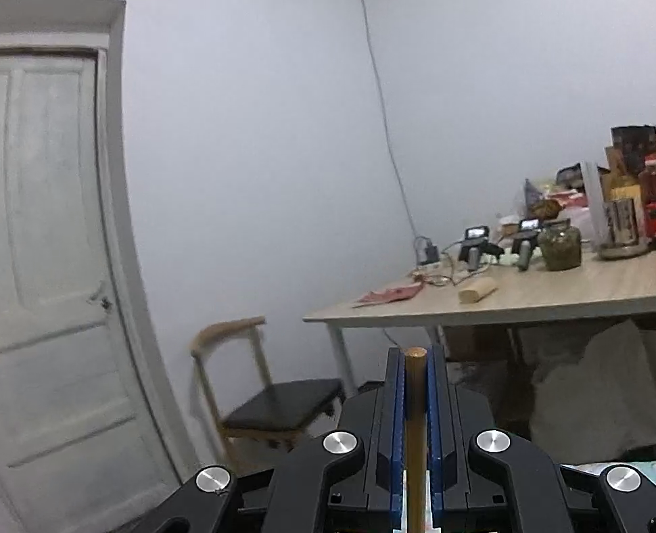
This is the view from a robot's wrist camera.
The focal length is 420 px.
The distance between the lens and the spot at pixel (567, 81) is 1.66 m.
The distance between the lens and the spot at pixel (241, 107) is 1.75 m.
The distance between the lens and the spot at pixel (143, 430) is 1.53 m.
The distance between the lens and the spot at pixel (150, 144) is 1.44 m.
The distance between the lens and the spot at pixel (222, 91) is 1.68 m.
The distance between the lens and the spot at pixel (225, 332) is 1.55 m.
The spot at pixel (430, 34) sits 2.15 m from the camera.
